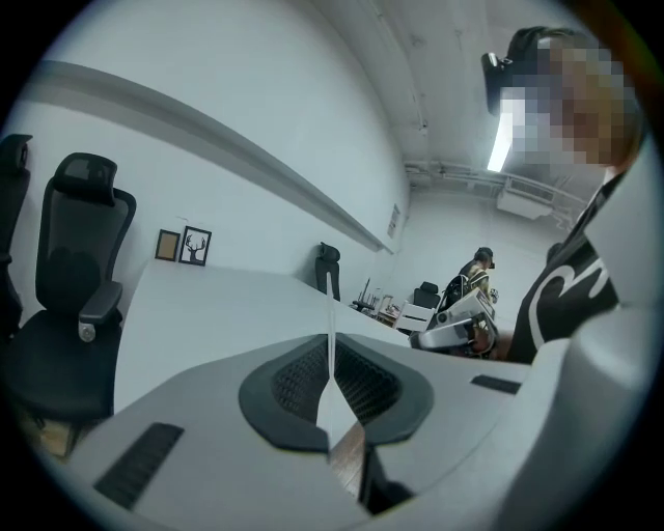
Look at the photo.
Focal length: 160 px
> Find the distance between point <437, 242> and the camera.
2.56 metres
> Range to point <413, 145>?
1.85 metres
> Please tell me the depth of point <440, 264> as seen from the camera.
2.48 metres
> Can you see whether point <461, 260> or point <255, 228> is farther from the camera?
point <461, 260>
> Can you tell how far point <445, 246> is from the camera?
2.47 metres
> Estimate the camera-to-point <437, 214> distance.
2.61 metres
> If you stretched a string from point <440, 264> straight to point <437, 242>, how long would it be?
0.43 metres
